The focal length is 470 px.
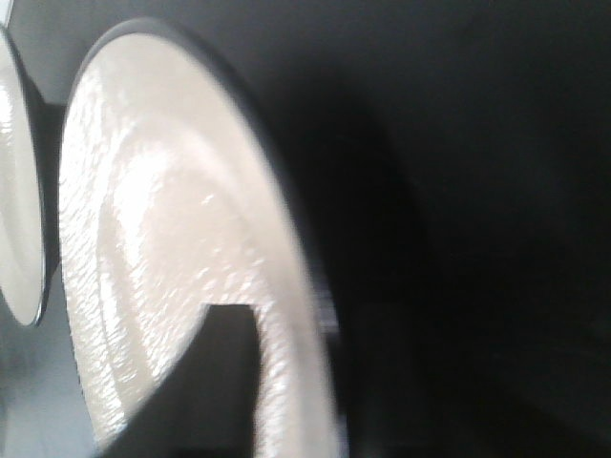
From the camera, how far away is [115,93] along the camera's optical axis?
0.612ft

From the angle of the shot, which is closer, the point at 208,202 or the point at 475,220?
the point at 475,220

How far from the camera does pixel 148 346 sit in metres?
0.23

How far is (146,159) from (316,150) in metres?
0.07

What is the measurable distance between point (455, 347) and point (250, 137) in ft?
0.27

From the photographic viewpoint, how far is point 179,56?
14.6 centimetres

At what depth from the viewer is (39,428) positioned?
1.935ft

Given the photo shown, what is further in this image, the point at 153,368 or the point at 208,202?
the point at 153,368

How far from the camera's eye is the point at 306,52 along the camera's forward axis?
169mm

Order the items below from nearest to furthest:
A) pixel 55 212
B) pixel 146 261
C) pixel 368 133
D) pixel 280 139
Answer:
pixel 368 133 < pixel 280 139 < pixel 146 261 < pixel 55 212

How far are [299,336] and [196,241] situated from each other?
79mm

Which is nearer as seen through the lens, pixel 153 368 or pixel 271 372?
pixel 271 372

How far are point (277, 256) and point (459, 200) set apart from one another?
54mm

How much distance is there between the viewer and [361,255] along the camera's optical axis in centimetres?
15.9

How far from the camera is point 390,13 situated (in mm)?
142

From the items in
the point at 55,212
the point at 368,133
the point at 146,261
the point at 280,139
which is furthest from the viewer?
the point at 55,212

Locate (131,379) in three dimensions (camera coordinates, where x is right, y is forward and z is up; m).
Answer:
(-0.086, 0.235, -0.081)

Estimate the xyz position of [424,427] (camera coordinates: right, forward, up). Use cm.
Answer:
(1.7, 6.7, -3.0)

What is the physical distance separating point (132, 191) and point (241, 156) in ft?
0.31

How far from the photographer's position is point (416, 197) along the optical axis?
0.14m

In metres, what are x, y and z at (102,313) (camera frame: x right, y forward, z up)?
(-0.104, 0.245, -0.051)

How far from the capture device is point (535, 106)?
115 mm

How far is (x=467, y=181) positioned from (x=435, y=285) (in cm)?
3.2
